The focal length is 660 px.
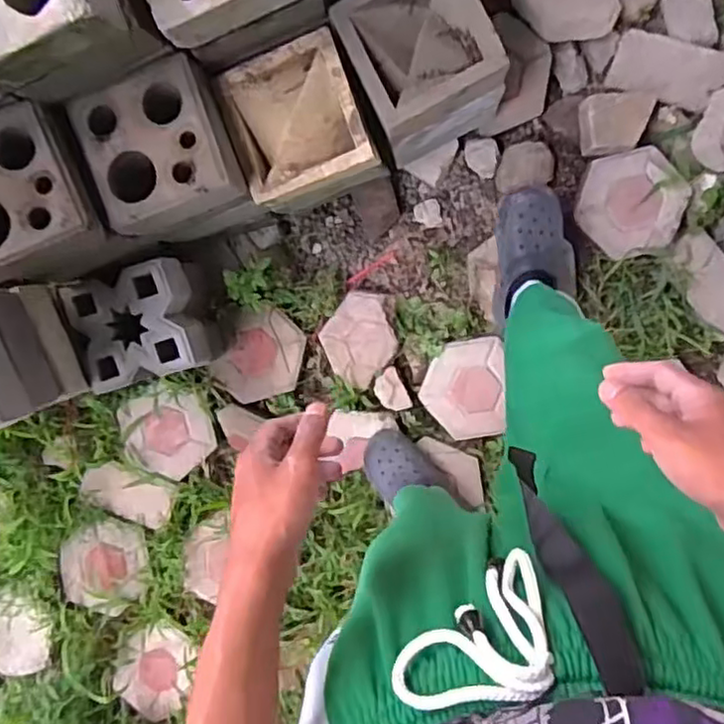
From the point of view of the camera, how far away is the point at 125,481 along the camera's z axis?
137.4 cm

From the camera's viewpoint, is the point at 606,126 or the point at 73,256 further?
the point at 606,126

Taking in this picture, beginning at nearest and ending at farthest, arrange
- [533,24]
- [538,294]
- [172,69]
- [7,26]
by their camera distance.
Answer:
[7,26] < [172,69] < [538,294] < [533,24]

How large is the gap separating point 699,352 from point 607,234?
11.47 inches

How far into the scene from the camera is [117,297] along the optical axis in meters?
1.16

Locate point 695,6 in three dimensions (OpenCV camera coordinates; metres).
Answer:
(0.606, -0.645, 1.203)

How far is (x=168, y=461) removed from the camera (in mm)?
1369

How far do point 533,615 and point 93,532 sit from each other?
1.22 metres

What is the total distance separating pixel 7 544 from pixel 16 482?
0.423ft

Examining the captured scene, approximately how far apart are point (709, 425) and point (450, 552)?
200 mm

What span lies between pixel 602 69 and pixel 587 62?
0.101ft

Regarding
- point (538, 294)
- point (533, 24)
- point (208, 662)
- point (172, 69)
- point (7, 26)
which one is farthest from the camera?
point (533, 24)

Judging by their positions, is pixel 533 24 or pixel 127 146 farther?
pixel 533 24

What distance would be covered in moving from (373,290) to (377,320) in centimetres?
7.0

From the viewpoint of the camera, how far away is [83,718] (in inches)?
51.87

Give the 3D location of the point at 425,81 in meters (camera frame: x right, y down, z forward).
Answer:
(0.095, -0.415, 0.981)

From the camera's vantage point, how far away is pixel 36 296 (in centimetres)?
112.6

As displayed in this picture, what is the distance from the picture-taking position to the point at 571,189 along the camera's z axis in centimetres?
126.1

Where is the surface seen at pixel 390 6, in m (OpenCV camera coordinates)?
(0.041, -0.510, 0.952)

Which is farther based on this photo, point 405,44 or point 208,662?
point 405,44

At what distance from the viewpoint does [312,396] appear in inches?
54.82

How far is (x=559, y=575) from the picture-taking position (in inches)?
15.53

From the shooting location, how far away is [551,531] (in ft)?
1.47
